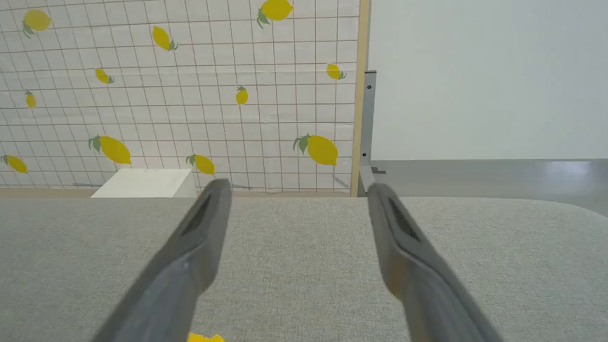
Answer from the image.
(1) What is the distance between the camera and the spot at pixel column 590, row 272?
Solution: approx. 13.2 inches
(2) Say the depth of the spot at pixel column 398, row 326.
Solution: approx. 10.7 inches
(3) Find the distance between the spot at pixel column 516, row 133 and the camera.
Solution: approx. 40.1 inches
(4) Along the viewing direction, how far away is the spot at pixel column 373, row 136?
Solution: approx. 41.1 inches
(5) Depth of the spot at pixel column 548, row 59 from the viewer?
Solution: approx. 35.9 inches
